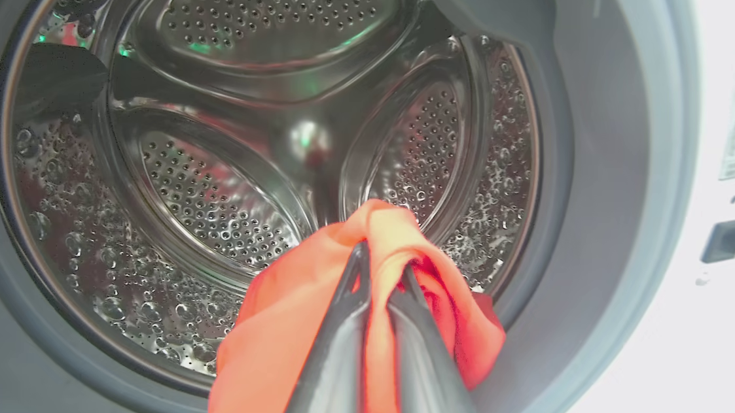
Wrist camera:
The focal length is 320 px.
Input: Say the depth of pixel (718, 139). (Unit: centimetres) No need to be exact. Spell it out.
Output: eleven centimetres
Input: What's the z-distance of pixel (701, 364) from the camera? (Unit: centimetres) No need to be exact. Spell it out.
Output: sixteen centimetres
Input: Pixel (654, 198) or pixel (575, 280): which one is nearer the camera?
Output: pixel (654, 198)
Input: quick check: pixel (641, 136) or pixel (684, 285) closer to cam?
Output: pixel (641, 136)
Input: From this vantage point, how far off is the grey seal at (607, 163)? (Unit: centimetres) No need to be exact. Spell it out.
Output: twelve centimetres
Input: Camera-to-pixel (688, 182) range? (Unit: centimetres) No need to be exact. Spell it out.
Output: eleven centimetres
